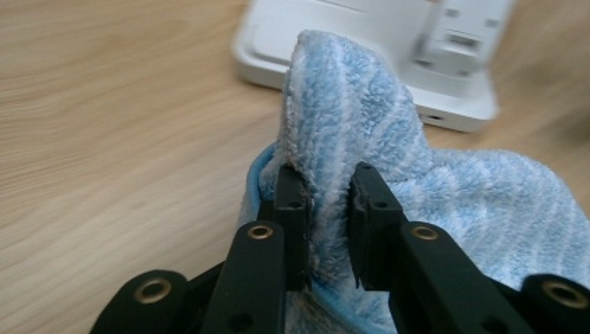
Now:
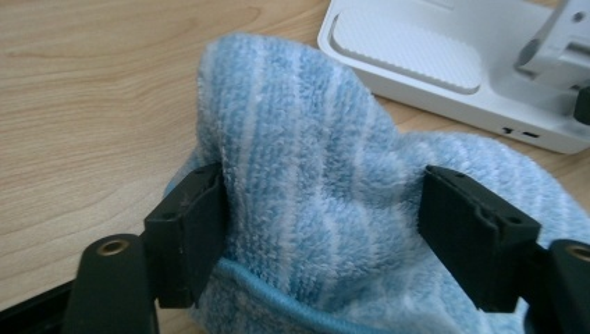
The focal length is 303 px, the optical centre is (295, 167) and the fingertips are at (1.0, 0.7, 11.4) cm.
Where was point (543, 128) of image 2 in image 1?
[445, 111]
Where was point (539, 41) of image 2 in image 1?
[426, 35]
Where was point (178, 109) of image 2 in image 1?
[101, 123]
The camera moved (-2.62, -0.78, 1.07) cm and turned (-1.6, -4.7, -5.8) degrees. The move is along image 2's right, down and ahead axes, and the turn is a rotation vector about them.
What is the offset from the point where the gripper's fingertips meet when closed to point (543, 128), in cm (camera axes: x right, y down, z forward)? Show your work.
Match in image 1: (445, 111)
Lens distortion: small
With the camera's turn undone = (445, 111) rotated by (1.6, 4.7, 5.8) degrees = (484, 117)
Parallax in x = 484 - 543 = -59 px
Pixels from centre = 484 - 295 = 189 px
Depth = (focal length * move right - pixels from centre * move ahead) / parallax = (303 * (-2.62) - 189 * 1.07) / (-59) = (-793.86 - 202.23) / (-59) = -996.09 / (-59) = 16.9 cm
Right of the camera ≈ 14.0 cm
Down from the camera ≈ -2.2 cm
From the fingertips = (right, down, depth) - fingertips = (14.0, -2.2, 16.9) - (1.0, 0.7, 11.4) = (13.0, -2.9, 5.5) cm
Is that point where the fingertips would close? no
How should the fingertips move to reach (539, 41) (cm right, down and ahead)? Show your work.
Match in image 1: (426, 35)
Lens distortion: small
With the camera's turn undone = (426, 35) rotated by (1.6, 4.7, 5.8) degrees = (473, 35)
Parallax in x = 473 - 539 = -66 px
Pixels from centre = 473 - 295 = 178 px
Depth = (focal length * move right - pixels from centre * move ahead) / parallax = (303 * (-2.62) - 178 * 1.07) / (-66) = (-793.86 - 190.46) / (-66) = -984.32 / (-66) = 14.9 cm
Right of the camera = (x - centre x) * depth / focal length = (539 - 295) * 14.9 / 303 = 12.0 cm
Down from the camera = (y - centre y) * depth / focal length = (41 - 167) * 14.9 / 303 = -6.2 cm
From the fingertips = (right, down, depth) - fingertips = (12.0, -6.2, 14.9) - (1.0, 0.7, 11.4) = (11.0, -6.9, 3.5) cm
Is that point where the fingertips would close? no
